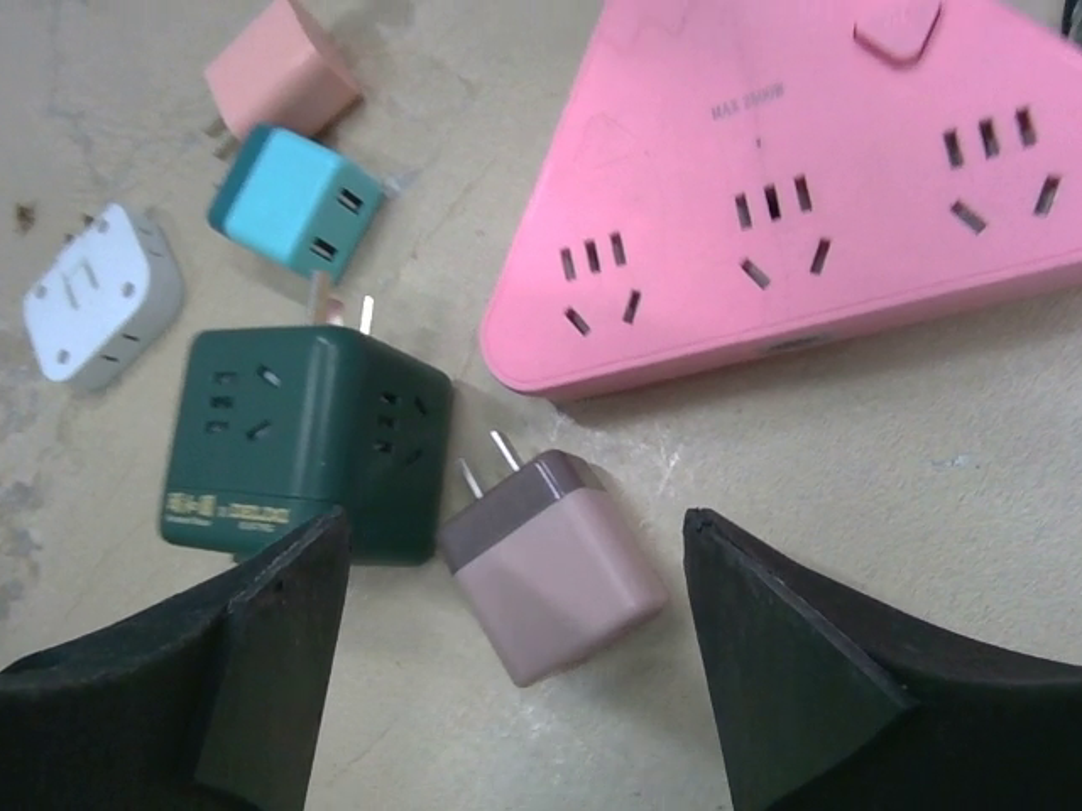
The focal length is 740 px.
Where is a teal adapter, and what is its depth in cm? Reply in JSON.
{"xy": [298, 205], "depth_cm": 23.1}
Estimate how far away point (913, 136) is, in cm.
14.9
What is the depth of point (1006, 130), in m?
0.142
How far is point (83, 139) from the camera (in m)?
0.335
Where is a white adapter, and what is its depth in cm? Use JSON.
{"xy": [98, 296], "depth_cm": 27.9}
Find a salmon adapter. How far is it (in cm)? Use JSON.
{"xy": [283, 87], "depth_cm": 24.8}
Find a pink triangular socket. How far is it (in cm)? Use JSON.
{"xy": [844, 220], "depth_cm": 15.3}
